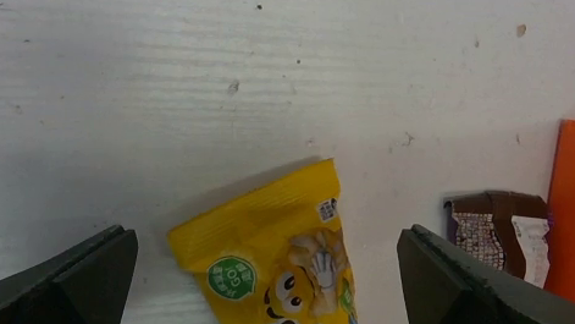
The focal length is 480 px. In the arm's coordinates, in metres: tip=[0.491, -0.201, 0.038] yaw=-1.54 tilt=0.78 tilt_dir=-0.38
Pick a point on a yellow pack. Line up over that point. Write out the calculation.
Yellow pack: at (264, 254)
Spot straight below the gripper: (253, 254)
Offset right in the image ~ 0.004 m
Offset up in the image ~ -0.001 m
Image right, in the arm's axes = (cos(yaw), sin(yaw)) = (cos(-1.54), sin(-1.54)) = (0.031, -1.000)
Image up, in the arm's axes = (-sin(yaw), cos(yaw)) = (1.000, 0.031)
Move = offset right * image right + offset up * image up = 0.004 * (0.031, -1.000) + (-0.001) * (1.000, 0.031) = (-0.001, -0.004) m
Goal = tip + move = (0.491, -0.201) + (-0.001, -0.004) = (0.490, -0.205) m
Distance to move = sqrt((-0.001)**2 + (-0.004)**2) = 0.004 m
Lined up already (within 0.02 m)? 0.004 < 0.02, so yes
